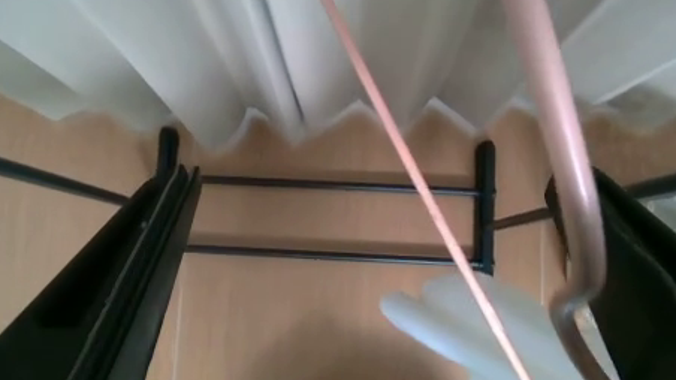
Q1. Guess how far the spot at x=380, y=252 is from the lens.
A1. Around 115.7 cm.

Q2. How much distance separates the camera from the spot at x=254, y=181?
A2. Around 118.2 cm.

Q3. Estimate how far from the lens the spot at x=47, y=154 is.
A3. Around 120.9 cm.

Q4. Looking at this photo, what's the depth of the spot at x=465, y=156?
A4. Around 119.7 cm.

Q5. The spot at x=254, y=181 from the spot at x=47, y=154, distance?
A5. Around 53.0 cm.

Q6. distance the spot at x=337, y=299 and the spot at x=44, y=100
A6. Around 82.6 cm.

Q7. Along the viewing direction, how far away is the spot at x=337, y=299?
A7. Around 113.9 cm.

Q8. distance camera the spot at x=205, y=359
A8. Around 111.5 cm.

